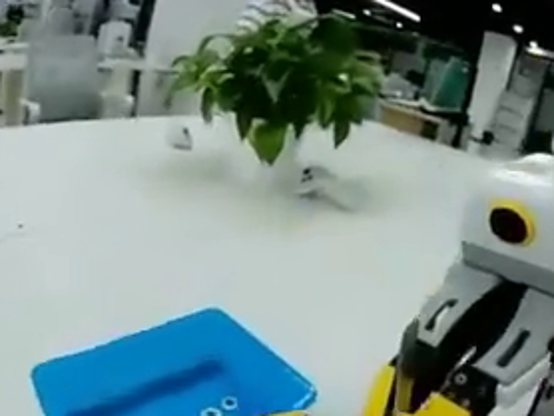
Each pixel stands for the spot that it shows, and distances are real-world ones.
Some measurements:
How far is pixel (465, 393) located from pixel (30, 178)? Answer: Roughly 73.1cm
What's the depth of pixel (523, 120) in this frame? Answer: Roughly 497.1cm
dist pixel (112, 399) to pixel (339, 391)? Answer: Roughly 19.1cm
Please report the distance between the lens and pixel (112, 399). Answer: Roughly 28.2cm
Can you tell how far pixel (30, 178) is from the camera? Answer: Roughly 65.5cm
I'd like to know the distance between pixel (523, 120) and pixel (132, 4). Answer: Roughly 530.5cm
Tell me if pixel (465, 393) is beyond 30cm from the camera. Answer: No
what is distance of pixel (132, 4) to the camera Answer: Roughly 438.8cm
